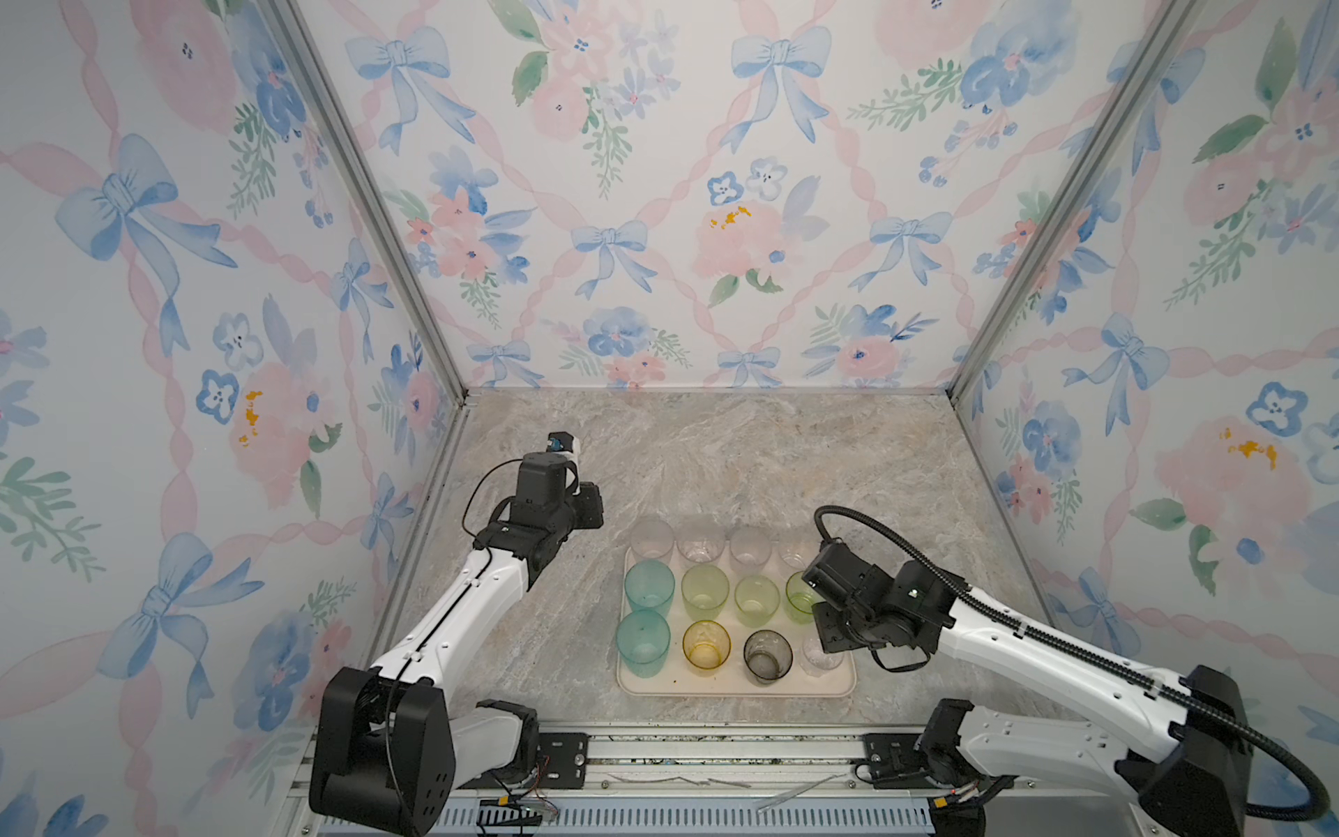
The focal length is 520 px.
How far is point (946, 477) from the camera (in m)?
1.094
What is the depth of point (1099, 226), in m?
0.873
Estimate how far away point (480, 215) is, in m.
0.957
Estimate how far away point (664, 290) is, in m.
1.084
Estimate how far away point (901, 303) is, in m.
1.113
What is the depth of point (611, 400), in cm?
123.7
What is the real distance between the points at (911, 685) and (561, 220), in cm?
100.9
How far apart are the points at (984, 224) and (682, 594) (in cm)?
87.7
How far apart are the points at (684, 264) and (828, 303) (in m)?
0.323
